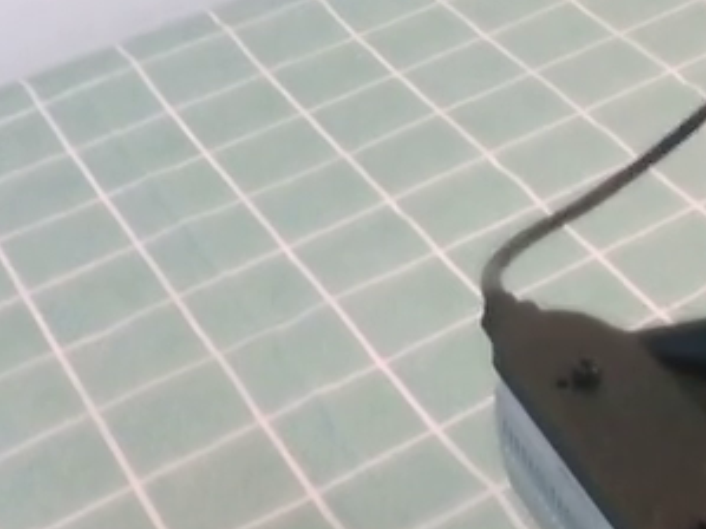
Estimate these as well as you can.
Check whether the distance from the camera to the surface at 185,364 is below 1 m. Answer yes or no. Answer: Yes
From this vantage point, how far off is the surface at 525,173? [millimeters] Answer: 581 mm
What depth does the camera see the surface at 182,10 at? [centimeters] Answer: 70.3 cm
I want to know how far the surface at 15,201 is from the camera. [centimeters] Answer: 61.7 cm
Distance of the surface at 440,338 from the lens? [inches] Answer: 20.4 in
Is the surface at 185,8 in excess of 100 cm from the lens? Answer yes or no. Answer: No
